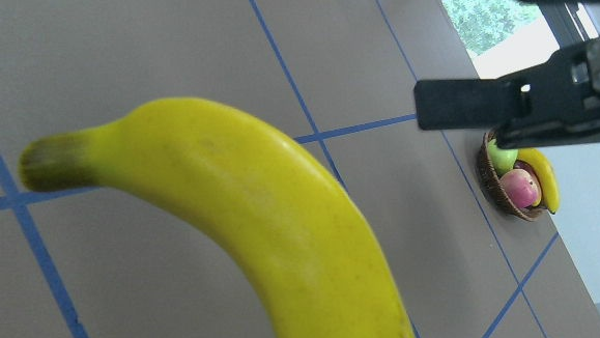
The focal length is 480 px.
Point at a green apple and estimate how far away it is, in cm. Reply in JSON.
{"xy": [503, 159], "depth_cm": 102.5}
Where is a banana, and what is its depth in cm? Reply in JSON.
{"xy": [197, 158], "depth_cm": 14.8}
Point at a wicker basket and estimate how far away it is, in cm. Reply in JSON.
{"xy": [487, 171], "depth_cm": 101.5}
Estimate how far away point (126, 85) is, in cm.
47.3
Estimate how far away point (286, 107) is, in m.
0.642
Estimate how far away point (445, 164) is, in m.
0.933
